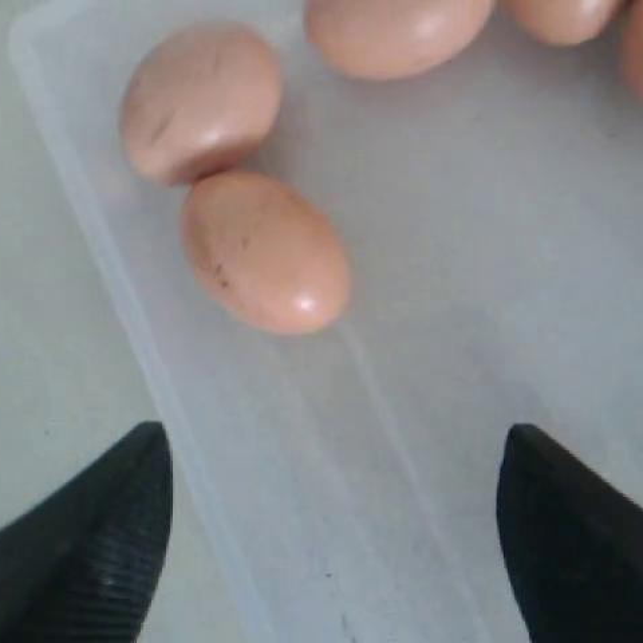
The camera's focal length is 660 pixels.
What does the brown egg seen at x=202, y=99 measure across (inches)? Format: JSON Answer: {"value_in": 2.0}
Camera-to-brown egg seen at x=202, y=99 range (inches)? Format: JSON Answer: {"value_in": 7.6}
